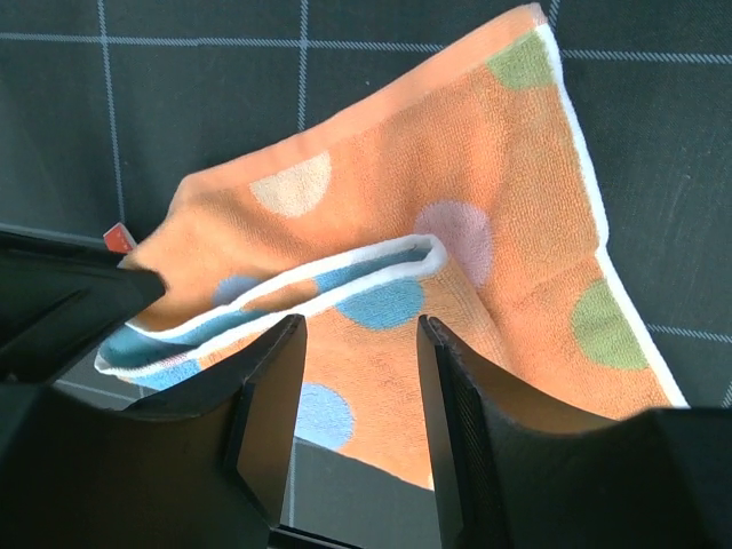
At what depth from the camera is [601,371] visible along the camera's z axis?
193mm

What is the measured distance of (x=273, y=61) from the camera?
0.678 ft

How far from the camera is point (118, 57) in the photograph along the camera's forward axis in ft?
0.744

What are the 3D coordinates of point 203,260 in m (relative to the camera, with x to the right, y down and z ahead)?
(-0.082, -0.007, 0.223)

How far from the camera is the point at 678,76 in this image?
0.169m

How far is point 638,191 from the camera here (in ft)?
0.602

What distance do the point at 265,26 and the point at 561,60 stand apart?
129 mm

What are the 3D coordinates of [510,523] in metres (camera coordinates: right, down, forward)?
(0.021, 0.036, 0.065)

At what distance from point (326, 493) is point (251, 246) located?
0.542ft

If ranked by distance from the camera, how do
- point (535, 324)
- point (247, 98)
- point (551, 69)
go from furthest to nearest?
point (247, 98) → point (535, 324) → point (551, 69)

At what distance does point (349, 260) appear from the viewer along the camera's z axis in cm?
19.6

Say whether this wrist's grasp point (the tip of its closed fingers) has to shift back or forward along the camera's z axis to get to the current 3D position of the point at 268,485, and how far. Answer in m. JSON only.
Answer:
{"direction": "back", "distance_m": 0.050}

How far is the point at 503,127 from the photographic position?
6.97 inches

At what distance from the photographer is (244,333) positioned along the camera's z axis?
0.219m

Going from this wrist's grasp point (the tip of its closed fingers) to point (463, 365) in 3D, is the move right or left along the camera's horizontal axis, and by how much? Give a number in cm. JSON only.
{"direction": "right", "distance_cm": 2.4}

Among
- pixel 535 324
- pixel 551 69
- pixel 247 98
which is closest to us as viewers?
pixel 551 69

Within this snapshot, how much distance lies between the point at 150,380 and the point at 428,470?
0.156m

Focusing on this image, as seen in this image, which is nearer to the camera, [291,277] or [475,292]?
[475,292]

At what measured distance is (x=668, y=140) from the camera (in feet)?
0.575

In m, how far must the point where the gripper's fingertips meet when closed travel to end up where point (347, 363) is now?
0.071

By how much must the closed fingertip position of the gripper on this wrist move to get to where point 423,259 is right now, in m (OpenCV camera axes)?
(0.026, -0.024, 0.033)

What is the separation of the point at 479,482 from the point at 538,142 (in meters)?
0.140

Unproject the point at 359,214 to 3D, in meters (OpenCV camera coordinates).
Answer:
(-0.004, -0.027, 0.202)

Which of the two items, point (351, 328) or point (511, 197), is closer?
point (511, 197)

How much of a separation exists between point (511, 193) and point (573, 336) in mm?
67

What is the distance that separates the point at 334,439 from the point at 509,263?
130mm
